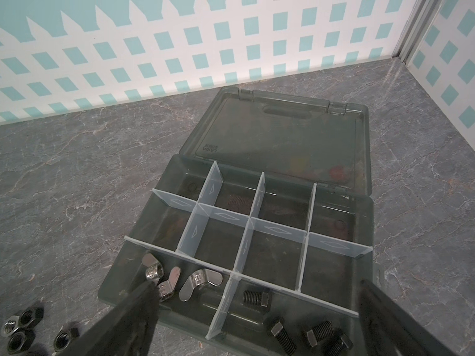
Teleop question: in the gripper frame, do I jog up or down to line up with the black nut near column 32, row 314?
down
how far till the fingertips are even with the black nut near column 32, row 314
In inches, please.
4.0in
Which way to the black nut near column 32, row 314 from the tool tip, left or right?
left
